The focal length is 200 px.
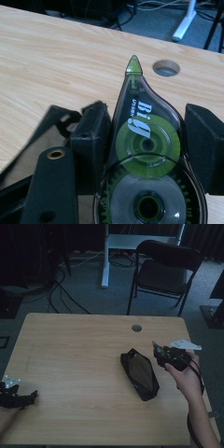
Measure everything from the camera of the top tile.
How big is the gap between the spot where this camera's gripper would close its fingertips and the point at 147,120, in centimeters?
3.0

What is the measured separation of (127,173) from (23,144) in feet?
0.799

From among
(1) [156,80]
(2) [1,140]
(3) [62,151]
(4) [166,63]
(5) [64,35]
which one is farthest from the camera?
(5) [64,35]

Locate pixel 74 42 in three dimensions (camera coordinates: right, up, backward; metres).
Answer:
(-0.079, 0.147, -0.435)

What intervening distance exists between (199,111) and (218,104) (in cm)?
24.7

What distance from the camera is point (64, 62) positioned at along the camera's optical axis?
39.4 cm

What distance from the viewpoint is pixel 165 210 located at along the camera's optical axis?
0.237 ft

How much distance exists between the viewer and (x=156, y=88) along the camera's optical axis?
33.2cm

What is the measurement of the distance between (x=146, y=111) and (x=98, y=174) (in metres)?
0.032

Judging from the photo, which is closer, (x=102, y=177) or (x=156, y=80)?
(x=102, y=177)

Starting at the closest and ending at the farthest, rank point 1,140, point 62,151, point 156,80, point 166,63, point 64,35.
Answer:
point 62,151
point 1,140
point 156,80
point 166,63
point 64,35

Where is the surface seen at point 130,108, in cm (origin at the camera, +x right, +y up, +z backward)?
(0.8, 0.1, -8.6)

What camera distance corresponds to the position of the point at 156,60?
37.9 cm

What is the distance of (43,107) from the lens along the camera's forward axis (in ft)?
1.058

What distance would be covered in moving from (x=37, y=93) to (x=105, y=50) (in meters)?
0.156

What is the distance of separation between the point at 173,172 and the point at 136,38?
399 mm

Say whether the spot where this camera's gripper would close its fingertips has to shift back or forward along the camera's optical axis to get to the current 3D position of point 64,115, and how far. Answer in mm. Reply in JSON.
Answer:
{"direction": "forward", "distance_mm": 110}

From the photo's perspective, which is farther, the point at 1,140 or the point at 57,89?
the point at 57,89

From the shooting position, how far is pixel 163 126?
8.0cm

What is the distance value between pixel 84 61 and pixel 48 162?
0.348 meters

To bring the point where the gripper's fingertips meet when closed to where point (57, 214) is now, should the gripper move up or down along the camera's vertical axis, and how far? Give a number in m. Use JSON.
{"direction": "down", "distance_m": 0.016}

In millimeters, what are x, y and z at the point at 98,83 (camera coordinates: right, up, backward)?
(-22, 48, -348)

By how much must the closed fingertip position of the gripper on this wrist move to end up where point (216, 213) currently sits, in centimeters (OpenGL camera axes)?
(9.3, -10.0, -9.4)

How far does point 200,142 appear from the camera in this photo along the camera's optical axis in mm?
79

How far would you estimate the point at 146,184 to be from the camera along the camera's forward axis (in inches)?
2.89

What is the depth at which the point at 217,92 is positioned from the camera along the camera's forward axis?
317mm

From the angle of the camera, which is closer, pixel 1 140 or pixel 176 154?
pixel 176 154
